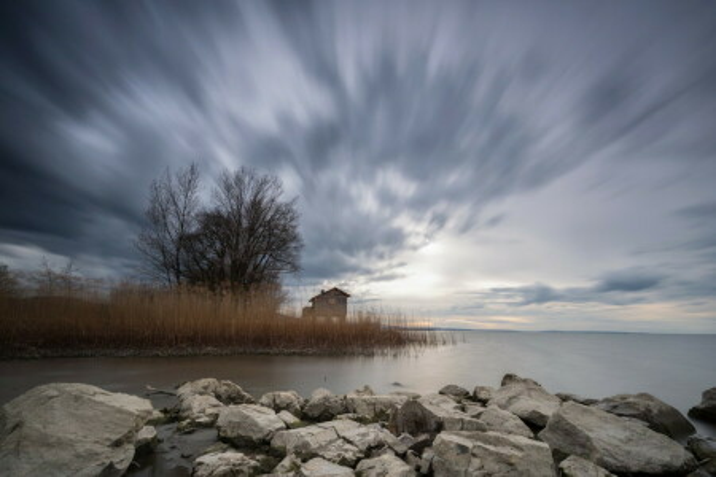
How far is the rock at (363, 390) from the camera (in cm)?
456.2
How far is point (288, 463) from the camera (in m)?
2.215
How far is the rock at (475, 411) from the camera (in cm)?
348.2
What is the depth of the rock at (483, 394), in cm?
480.5
